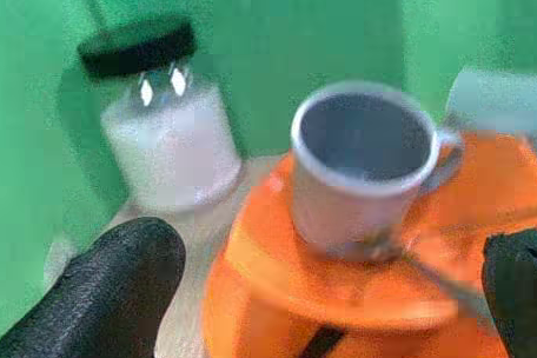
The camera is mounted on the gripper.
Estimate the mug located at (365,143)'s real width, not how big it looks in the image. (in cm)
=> I'd put it at 10cm.
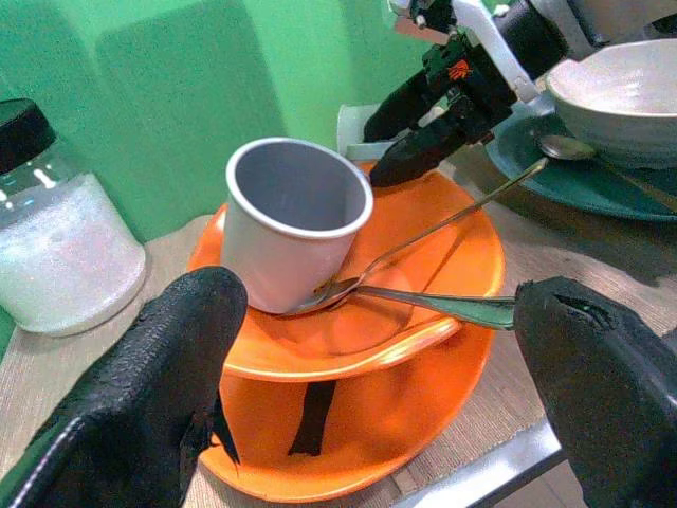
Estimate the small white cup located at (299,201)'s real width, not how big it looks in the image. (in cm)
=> I'd put it at 7cm.
